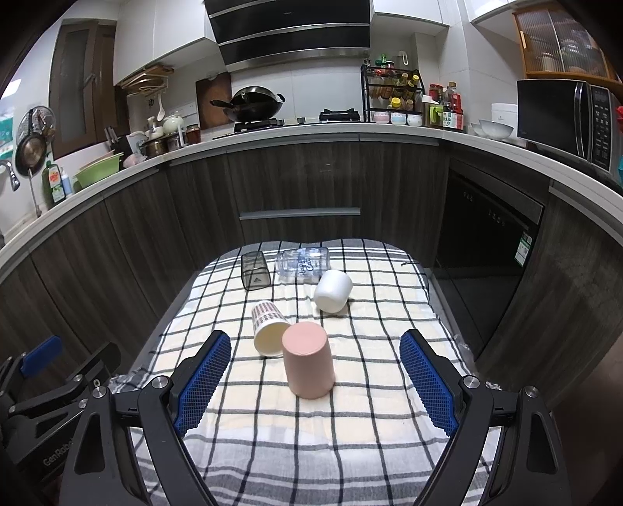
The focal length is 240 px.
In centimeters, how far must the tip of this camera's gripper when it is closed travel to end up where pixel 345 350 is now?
28.6

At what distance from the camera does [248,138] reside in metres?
0.891

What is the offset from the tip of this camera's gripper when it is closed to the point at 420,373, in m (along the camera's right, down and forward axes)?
(0.044, 0.008, -0.042)

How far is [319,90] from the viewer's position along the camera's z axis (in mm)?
1199

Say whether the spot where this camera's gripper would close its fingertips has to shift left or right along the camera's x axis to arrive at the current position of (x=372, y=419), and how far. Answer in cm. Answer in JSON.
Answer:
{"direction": "right", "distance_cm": 7.9}

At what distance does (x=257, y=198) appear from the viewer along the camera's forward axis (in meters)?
1.073

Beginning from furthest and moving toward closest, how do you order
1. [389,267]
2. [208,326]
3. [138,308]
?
[138,308] > [389,267] > [208,326]

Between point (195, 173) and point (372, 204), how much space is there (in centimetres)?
86.8

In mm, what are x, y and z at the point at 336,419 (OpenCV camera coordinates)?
(31, 212, 287)

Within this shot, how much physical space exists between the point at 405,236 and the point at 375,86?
2.849ft

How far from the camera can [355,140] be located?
884 mm

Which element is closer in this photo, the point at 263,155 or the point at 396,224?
the point at 263,155

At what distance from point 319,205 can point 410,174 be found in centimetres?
44.1

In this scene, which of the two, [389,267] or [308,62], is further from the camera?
[308,62]

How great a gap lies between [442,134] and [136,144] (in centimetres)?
184.1

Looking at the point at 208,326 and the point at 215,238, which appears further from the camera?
the point at 215,238

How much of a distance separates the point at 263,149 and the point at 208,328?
0.804 metres

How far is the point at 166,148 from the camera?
4.280 feet

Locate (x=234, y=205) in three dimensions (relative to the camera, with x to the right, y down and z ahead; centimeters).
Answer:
(-39.4, -30.7, 109.9)

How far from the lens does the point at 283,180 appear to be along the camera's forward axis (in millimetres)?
1015

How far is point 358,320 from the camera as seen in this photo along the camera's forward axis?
446 mm

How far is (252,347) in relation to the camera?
406mm

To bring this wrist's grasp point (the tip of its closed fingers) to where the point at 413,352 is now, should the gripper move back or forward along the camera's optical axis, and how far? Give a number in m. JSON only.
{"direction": "back", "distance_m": 0.034}

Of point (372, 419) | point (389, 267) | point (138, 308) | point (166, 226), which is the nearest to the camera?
point (372, 419)

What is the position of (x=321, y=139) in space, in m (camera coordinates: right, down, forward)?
(0.030, -0.533, 0.897)

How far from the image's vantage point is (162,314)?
1.035m

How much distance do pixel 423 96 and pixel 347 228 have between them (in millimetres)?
874
